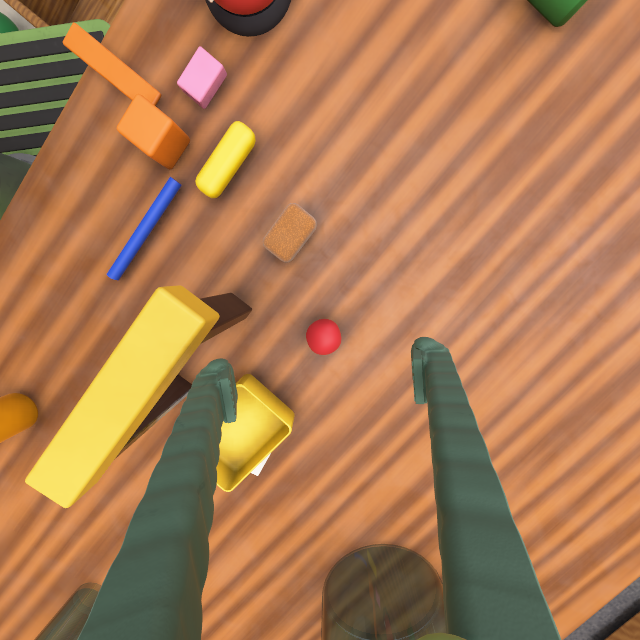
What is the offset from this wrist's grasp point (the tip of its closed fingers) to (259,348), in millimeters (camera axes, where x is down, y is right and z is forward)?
(0, -91, 183)

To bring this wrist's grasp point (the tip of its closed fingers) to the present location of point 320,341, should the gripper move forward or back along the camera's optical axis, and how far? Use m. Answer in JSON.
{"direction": "forward", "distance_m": 0.131}

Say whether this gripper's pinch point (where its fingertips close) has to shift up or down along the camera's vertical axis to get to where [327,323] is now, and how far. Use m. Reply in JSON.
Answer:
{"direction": "up", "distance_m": 0.037}

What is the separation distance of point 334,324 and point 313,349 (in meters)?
0.043

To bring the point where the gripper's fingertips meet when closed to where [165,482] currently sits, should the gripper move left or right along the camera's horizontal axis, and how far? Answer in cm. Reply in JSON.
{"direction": "left", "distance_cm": 5.6}

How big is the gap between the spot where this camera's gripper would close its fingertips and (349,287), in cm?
19.2

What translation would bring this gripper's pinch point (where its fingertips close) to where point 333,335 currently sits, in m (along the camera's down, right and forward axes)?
(-0.022, 0.015, 0.132)

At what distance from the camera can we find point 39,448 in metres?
0.446

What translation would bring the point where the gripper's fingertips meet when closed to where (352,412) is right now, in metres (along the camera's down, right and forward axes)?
(0.099, 0.047, 0.197)

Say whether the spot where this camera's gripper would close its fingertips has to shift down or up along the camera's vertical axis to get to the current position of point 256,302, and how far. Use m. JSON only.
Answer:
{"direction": "up", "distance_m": 0.067}

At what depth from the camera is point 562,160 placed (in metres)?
0.365

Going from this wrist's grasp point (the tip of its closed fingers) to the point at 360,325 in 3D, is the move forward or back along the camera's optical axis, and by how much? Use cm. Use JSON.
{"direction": "forward", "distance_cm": 17.5}

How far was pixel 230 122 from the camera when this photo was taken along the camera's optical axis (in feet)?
1.195

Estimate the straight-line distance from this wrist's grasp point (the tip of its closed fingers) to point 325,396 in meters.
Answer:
0.207

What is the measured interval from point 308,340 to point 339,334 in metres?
0.042

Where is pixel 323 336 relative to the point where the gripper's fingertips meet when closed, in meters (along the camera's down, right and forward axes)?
(-0.021, 0.002, 0.130)

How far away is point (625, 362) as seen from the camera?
0.407 meters

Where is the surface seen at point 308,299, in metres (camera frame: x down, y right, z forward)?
(-0.029, -0.016, 0.400)

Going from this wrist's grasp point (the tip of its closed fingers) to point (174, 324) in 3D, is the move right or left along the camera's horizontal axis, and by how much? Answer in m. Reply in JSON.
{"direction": "left", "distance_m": 0.111}

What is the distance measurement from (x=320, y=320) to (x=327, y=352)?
0.045 metres
